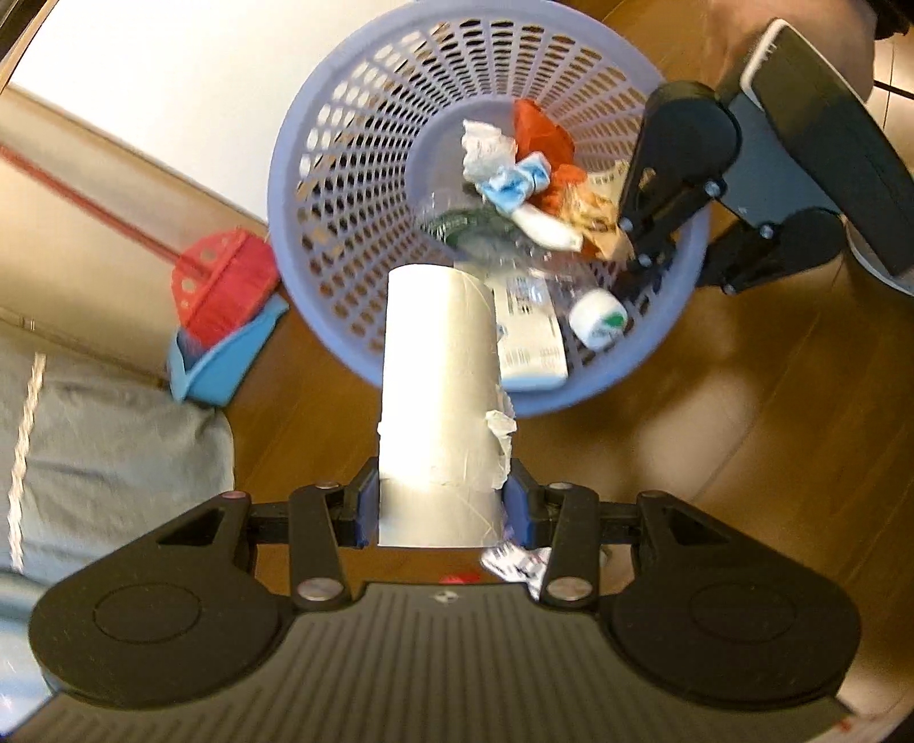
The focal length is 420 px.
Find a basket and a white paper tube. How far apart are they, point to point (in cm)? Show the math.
Basket: pixel (369, 135), depth ≈ 23.9 cm
White paper tube: pixel (445, 427), depth ≈ 12.6 cm
Gap in the image plane ≈ 18.6 cm
Depth gap = 23.9 - 12.6 = 11.3 cm
Total distance = sqrt(gap in the image plane^2 + depth gap^2) = sqrt(18.6^2 + 11.3^2) = 21.8 cm
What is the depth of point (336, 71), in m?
0.142
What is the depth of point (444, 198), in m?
0.292
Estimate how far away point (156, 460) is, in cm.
48.6
